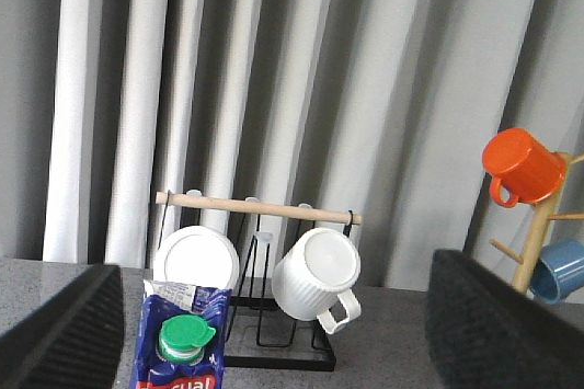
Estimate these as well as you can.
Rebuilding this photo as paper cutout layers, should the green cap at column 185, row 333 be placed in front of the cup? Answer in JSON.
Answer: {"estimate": "yes"}
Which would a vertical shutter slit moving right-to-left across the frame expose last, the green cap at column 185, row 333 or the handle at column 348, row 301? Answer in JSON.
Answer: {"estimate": "the green cap"}
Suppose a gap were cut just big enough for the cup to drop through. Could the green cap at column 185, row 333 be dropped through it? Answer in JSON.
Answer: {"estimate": "yes"}
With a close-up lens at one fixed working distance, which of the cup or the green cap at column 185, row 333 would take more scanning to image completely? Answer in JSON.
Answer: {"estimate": "the cup"}
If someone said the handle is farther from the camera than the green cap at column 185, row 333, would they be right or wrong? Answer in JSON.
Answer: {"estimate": "right"}
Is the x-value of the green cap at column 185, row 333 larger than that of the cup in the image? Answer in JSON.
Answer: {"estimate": "no"}
